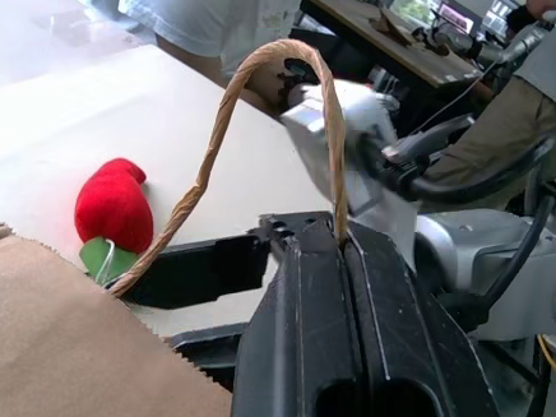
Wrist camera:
the spot at pixel (542, 125) observed depth = 43.8 inches
camera range to the spot at pixel (87, 188) = 13.5 inches
the spot at pixel (167, 379) z-depth = 4.0 inches
closer to camera (the spot at pixel (239, 33) vs the spot at pixel (216, 352)) = The spot at pixel (216, 352)
the spot at pixel (161, 199) camera range = 15.9 inches
